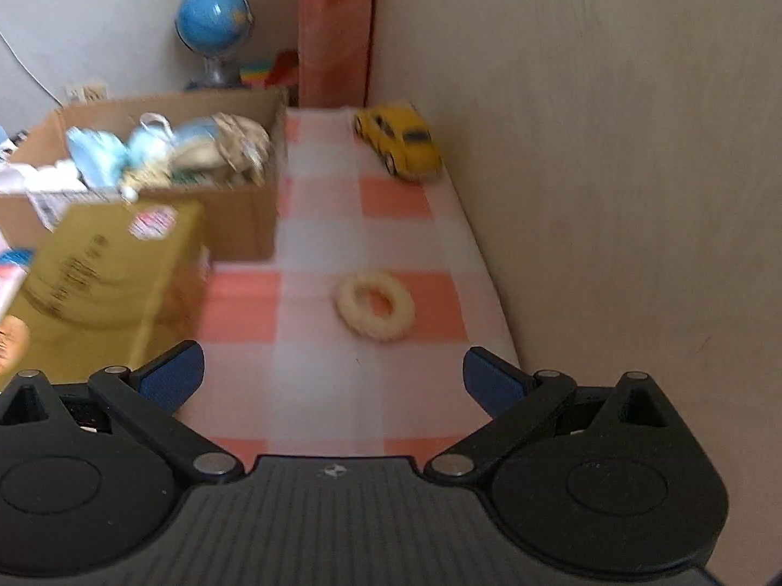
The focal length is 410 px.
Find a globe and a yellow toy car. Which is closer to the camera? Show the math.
Globe: pixel (214, 18), depth ≈ 85.1 cm
Yellow toy car: pixel (395, 130), depth ≈ 33.6 cm
Compare the depths: 33.6 < 85.1
Closer: yellow toy car
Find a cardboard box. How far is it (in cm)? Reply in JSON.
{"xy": [241, 216], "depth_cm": 22.9}
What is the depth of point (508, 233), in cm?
24.5
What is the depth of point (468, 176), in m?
0.310
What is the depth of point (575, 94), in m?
0.163
